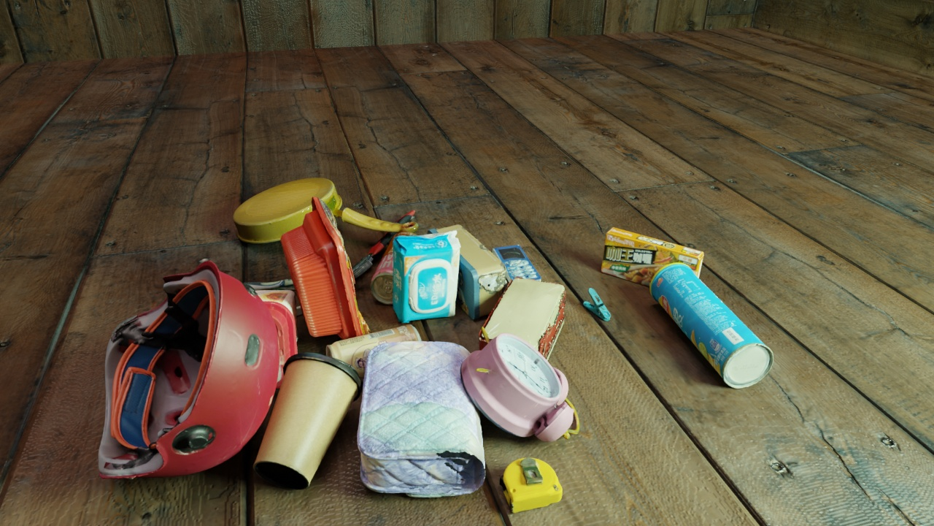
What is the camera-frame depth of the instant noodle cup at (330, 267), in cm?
91.4
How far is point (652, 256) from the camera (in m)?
1.055
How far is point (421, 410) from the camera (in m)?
0.722
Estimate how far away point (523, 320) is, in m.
0.880
